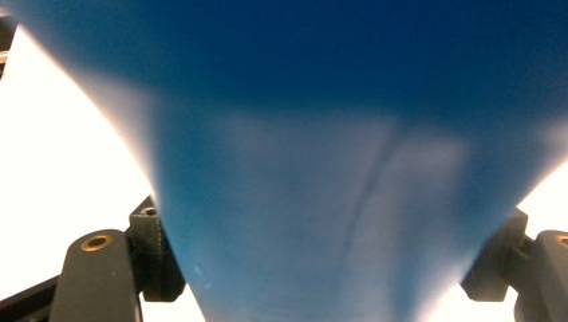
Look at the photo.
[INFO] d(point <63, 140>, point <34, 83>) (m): 0.116
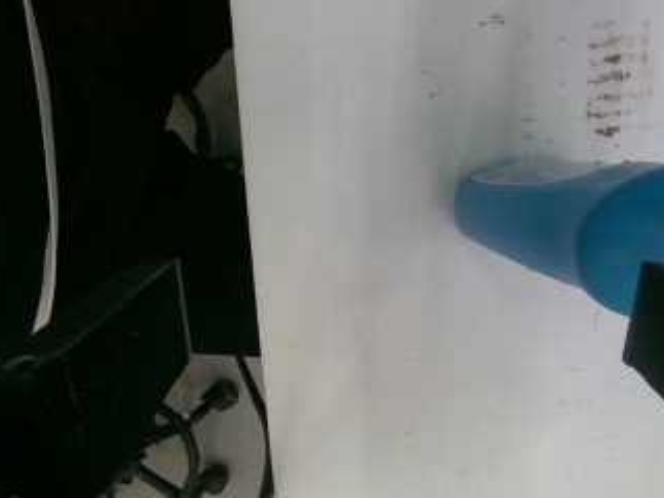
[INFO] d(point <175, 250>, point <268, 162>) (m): 0.147
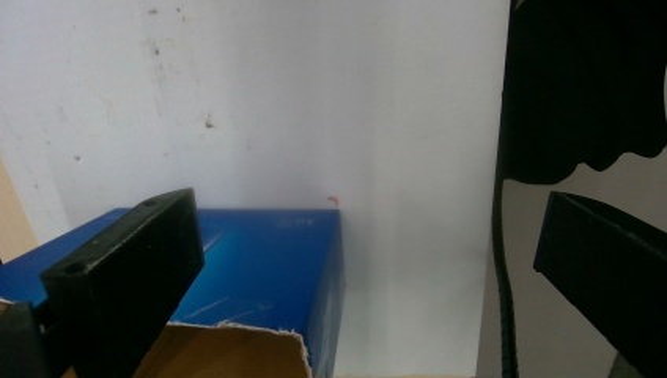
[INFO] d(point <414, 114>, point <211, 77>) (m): 0.181
